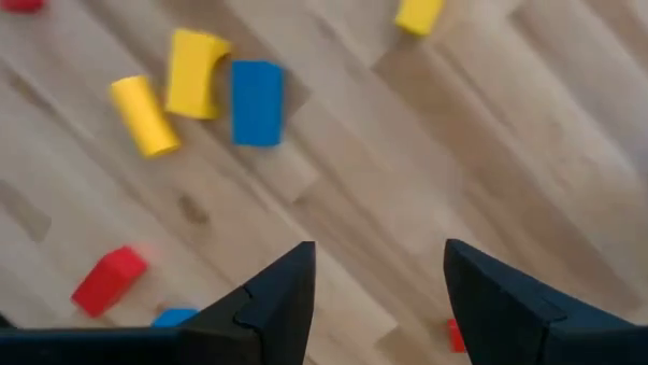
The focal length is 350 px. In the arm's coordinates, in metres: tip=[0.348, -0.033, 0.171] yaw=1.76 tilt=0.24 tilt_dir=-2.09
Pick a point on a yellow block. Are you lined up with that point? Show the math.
Yellow block: pixel (195, 73)
Where the gripper would land: (404, 173)
Gap right in the picture ~ -0.158 m
Gap up in the picture ~ 0.077 m
Picture right, in the arm's axes = (cos(yaw), sin(yaw)) = (cos(1.76), sin(1.76)) = (-0.188, 0.982)
Picture up, in the arm's axes = (-sin(yaw), cos(yaw)) = (-0.982, -0.188)
Move = gap right * picture right + gap up * picture up = -0.158 * (-0.188, 0.982) + 0.077 * (-0.982, -0.188) = (-0.046, -0.170) m
New position = tip + move = (0.348, -0.033) + (-0.046, -0.170) = (0.302, -0.203) m
Length of the move = sqrt((-0.046)**2 + (-0.170)**2) = 0.176 m
Lined up (within 0.02 m)? 0.176 >= 0.02, so no
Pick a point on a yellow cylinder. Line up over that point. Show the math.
Yellow cylinder: pixel (145, 114)
Where the gripper would land: (404, 173)
Gap right in the picture ~ -0.201 m
Gap up in the picture ~ 0.048 m
Picture right, in the arm's axes = (cos(yaw), sin(yaw)) = (cos(1.76), sin(1.76)) = (-0.188, 0.982)
Picture up, in the arm's axes = (-sin(yaw), cos(yaw)) = (-0.982, -0.188)
Move = gap right * picture right + gap up * picture up = -0.201 * (-0.188, 0.982) + 0.048 * (-0.982, -0.188) = (-0.009, -0.206) m
New position = tip + move = (0.348, -0.033) + (-0.009, -0.206) = (0.339, -0.239) m
Length of the move = sqrt((-0.009)**2 + (-0.206)**2) = 0.206 m
Lined up before moving (within 0.02 m)? 0.206 >= 0.02, so no
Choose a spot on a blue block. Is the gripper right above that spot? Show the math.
Blue block: pixel (256, 102)
Where the gripper would land: (404, 173)
Gap right in the picture ~ -0.108 m
Gap up in the picture ~ 0.055 m
Picture right, in the arm's axes = (cos(yaw), sin(yaw)) = (cos(1.76), sin(1.76)) = (-0.188, 0.982)
Picture up, in the arm's axes = (-sin(yaw), cos(yaw)) = (-0.982, -0.188)
Move = gap right * picture right + gap up * picture up = -0.108 * (-0.188, 0.982) + 0.055 * (-0.982, -0.188) = (-0.034, -0.116) m
New position = tip + move = (0.348, -0.033) + (-0.034, -0.116) = (0.314, -0.149) m
Length of the move = sqrt((-0.034)**2 + (-0.116)**2) = 0.121 m
Lined up (within 0.02 m)? 0.121 >= 0.02, so no
